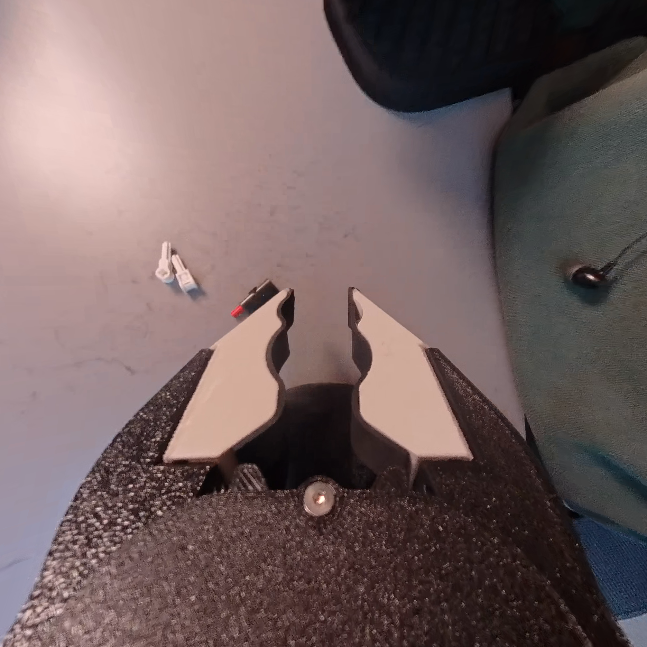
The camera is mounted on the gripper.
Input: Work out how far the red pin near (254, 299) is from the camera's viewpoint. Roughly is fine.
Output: About 0.17 metres.
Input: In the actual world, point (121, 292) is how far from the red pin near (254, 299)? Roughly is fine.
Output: About 0.08 metres.
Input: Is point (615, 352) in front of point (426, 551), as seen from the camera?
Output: No.
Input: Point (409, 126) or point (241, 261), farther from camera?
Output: Point (409, 126).
